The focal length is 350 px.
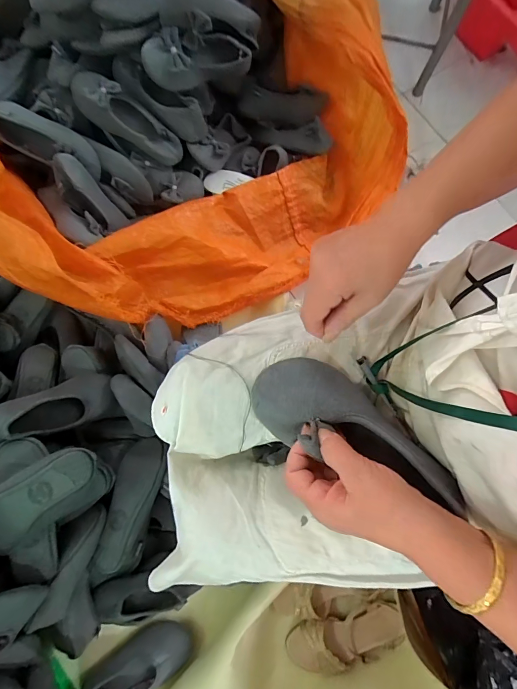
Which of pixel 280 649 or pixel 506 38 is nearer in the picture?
pixel 280 649

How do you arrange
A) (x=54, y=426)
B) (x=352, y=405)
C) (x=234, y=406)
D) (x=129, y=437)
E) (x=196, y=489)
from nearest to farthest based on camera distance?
(x=352, y=405) → (x=234, y=406) → (x=196, y=489) → (x=54, y=426) → (x=129, y=437)

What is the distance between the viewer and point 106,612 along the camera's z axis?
67.6 centimetres

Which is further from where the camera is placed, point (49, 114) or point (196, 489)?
point (49, 114)

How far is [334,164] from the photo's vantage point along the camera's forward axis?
3.110 ft

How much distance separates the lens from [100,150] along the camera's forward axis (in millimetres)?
789

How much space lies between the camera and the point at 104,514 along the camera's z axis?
0.654m

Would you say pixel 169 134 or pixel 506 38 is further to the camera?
pixel 506 38

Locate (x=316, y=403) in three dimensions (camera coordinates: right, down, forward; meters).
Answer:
(0.054, 0.055, 0.329)

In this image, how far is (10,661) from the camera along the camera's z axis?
59.8 centimetres

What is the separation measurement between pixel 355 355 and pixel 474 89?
1.155 m

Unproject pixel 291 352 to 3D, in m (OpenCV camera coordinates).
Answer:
(0.036, 0.009, 0.384)

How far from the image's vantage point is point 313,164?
86.8cm

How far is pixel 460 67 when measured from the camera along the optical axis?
39.93 inches

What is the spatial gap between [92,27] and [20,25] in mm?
254

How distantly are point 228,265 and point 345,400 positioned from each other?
1.828 feet

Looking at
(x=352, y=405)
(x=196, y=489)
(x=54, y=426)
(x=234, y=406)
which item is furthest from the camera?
(x=54, y=426)

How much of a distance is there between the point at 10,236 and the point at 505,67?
1.376 meters

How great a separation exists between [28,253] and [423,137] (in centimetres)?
100.5

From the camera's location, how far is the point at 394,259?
0.973 feet

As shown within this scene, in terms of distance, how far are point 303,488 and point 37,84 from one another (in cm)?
102.5

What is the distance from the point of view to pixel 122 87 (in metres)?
0.769

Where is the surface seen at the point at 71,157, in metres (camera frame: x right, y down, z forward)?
(-0.398, -0.398, 0.752)
